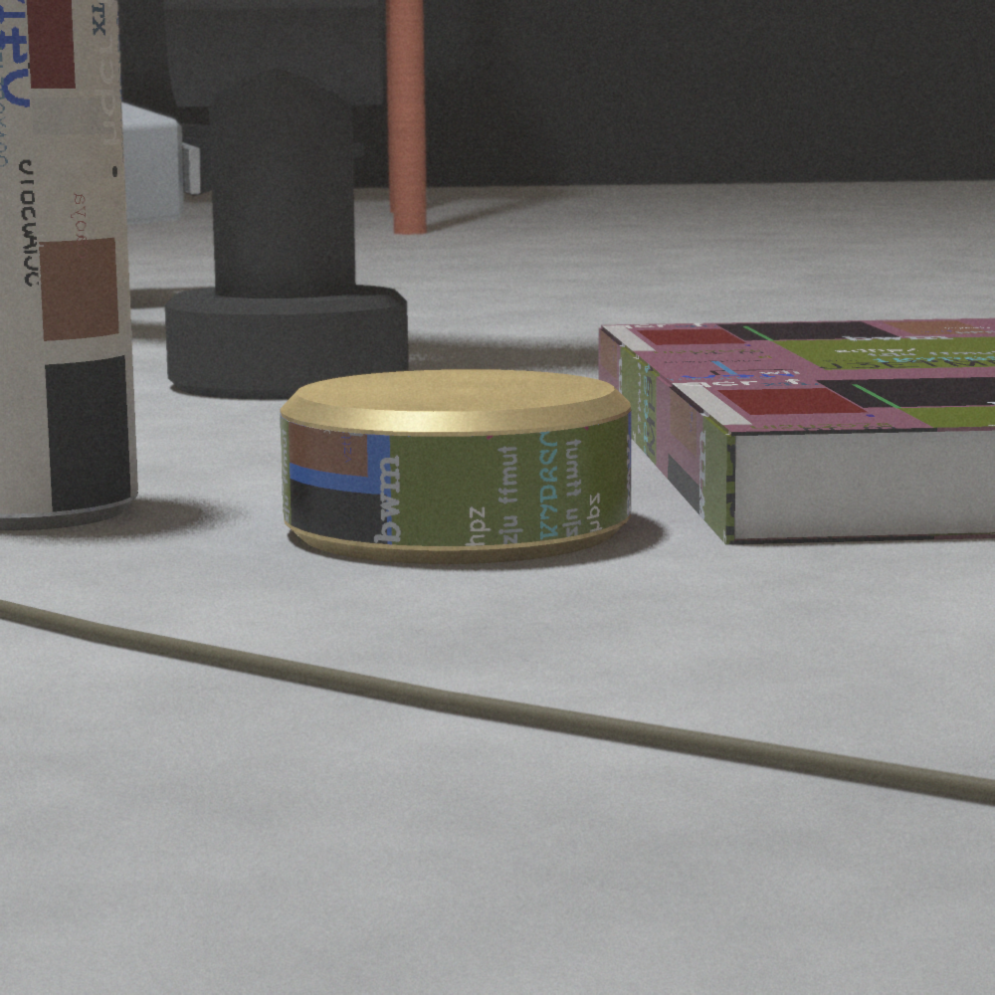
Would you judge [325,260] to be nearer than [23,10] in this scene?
No

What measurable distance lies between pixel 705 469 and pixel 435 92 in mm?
2376

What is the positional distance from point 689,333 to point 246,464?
0.558 ft

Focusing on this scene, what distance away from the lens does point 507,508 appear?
464 mm

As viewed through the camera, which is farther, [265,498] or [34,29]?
[265,498]

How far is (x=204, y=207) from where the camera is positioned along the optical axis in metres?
2.30

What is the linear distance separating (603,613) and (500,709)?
7.9 cm

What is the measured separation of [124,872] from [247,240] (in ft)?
1.62

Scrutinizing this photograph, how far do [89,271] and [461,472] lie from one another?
11.4 centimetres

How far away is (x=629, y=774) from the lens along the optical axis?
31.9cm

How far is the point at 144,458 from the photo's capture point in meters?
0.62

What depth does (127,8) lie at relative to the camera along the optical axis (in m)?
2.77

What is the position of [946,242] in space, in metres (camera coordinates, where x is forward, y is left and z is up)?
(1.573, -0.343, 0.195)

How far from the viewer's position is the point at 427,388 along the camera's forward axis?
1.644 ft

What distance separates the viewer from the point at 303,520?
481mm

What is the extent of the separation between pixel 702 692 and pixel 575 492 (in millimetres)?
115

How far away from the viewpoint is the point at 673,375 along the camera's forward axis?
0.58 metres

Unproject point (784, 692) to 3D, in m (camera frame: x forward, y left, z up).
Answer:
(0.363, -0.051, -0.034)

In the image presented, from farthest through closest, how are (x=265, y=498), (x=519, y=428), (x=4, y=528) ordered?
(x=265, y=498), (x=4, y=528), (x=519, y=428)

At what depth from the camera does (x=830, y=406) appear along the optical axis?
0.52 m

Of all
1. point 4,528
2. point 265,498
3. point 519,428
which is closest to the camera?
point 519,428

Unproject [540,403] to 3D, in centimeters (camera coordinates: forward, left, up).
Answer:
(47.3, -1.0, 2.2)

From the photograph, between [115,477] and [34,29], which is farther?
[115,477]
